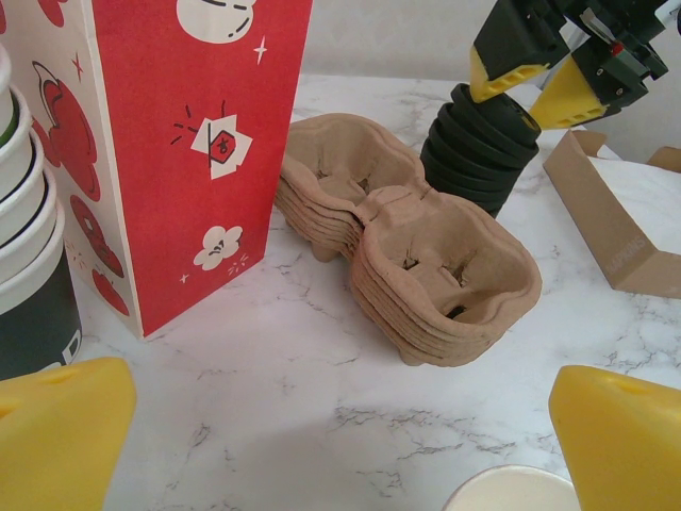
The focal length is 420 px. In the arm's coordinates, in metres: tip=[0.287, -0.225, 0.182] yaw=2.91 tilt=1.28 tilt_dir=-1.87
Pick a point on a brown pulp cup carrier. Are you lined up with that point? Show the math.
Brown pulp cup carrier: at (443, 279)
Going straight down, the gripper lands: below the image
Gap right in the image: about 0.103 m
Gap up in the image: about 0.153 m
Image right, in the arm's axes = (cos(yaw), sin(yaw)) = (cos(2.91), sin(2.91)) = (-0.973, 0.230)
Image up, in the arm's axes = (-sin(yaw), cos(yaw)) = (-0.230, -0.973)
Move = gap right * image right + gap up * image up = 0.103 * (-0.973, 0.230) + 0.153 * (-0.230, -0.973) = (-0.135, -0.125) m
New position = tip + move = (0.287, -0.225) + (-0.135, -0.125) = (0.152, -0.350) m
Length of the move = sqrt((-0.135)^2 + (-0.125)^2) = 0.184 m
Lined up (within 0.02 m)? 0.184 >= 0.02, so no
